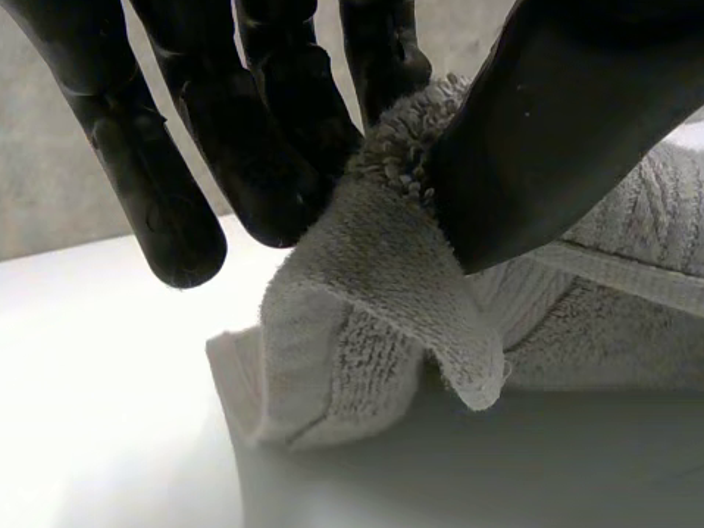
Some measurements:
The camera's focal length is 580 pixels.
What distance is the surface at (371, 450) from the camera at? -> approx. 0.308 m
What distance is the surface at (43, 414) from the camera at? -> approx. 0.360 m
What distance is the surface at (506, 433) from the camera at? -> approx. 0.314 m
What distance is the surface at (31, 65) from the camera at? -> approx. 0.593 m
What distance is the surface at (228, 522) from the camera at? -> approx. 0.275 m
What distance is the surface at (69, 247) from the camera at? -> approx. 0.670 m
